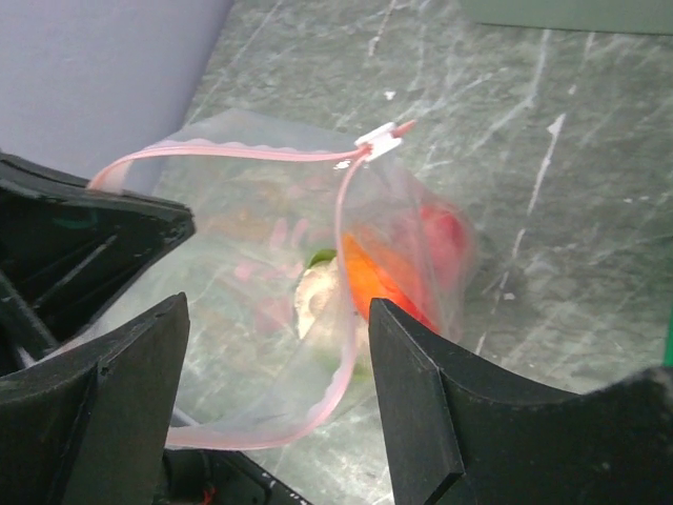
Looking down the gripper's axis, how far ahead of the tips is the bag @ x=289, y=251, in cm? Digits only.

26.1

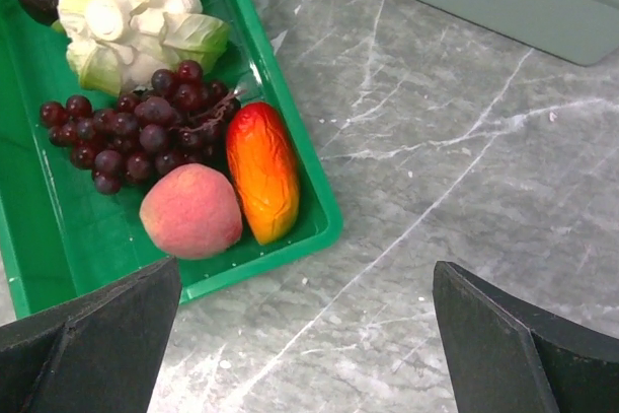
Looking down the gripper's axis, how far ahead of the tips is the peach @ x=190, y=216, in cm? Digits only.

12.1

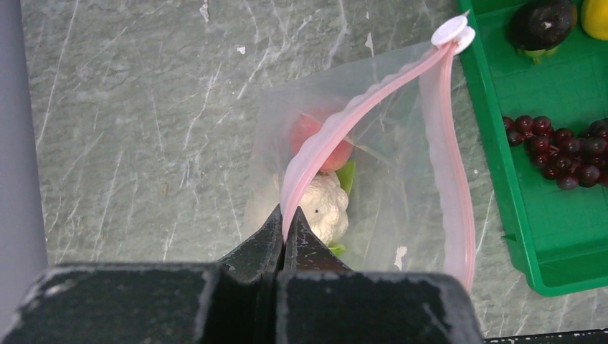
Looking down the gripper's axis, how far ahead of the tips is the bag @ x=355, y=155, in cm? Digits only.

21.0

